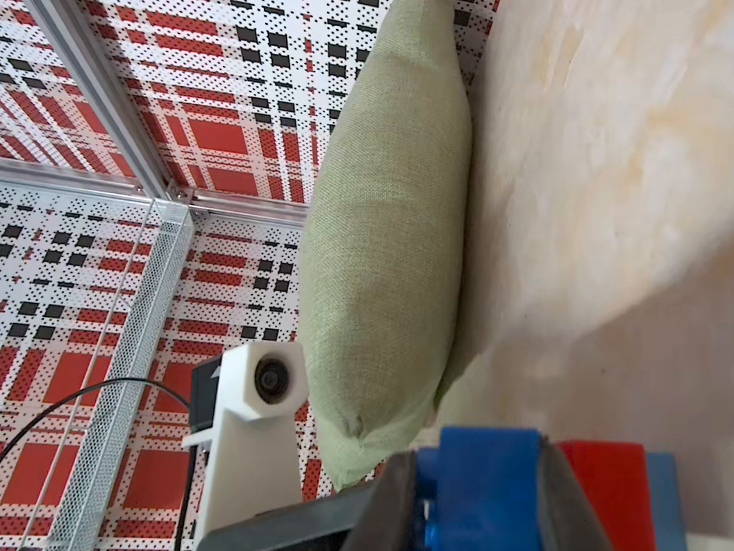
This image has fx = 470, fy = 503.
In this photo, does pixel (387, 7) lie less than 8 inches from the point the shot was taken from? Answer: no
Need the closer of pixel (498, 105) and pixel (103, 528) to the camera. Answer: pixel (498, 105)
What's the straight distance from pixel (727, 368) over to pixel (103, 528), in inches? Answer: around 32.1 inches
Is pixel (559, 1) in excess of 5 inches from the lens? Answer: yes
